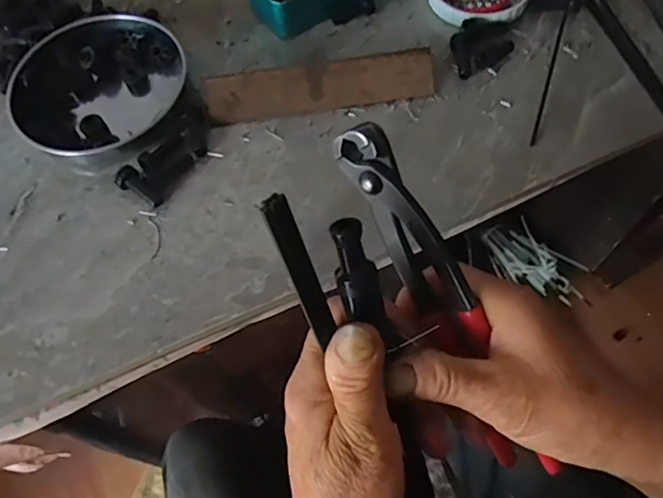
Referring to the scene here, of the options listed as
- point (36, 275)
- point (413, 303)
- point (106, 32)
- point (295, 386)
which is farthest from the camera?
point (106, 32)

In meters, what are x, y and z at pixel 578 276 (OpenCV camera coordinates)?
(0.531, 0.059, 1.153)

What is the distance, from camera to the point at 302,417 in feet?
0.780

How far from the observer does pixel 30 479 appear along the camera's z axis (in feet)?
3.383

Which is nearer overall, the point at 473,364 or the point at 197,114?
the point at 473,364

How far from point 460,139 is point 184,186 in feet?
0.703

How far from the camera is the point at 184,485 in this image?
52.6 cm

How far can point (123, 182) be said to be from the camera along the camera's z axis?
40.1 centimetres

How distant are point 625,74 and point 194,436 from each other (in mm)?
517

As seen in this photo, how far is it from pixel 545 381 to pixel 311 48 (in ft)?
1.155

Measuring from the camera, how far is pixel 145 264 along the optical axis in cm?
38.0

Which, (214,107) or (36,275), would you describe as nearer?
(36,275)

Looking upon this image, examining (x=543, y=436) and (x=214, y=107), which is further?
(x=214, y=107)

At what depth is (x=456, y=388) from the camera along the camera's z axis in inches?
9.30

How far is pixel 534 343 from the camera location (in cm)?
24.0

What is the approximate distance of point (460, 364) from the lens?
0.239 meters

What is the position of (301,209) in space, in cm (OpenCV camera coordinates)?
(-2.2, -2.8, 38.9)

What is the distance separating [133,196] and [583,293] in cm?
102.3

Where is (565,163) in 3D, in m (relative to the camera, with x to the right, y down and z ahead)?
(0.172, -0.063, 0.395)

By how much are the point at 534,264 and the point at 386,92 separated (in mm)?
805

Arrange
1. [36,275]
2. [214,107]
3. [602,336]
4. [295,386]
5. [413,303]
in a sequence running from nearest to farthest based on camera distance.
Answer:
[295,386]
[413,303]
[36,275]
[214,107]
[602,336]

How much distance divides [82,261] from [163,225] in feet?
0.205

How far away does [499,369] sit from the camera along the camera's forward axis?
0.786ft
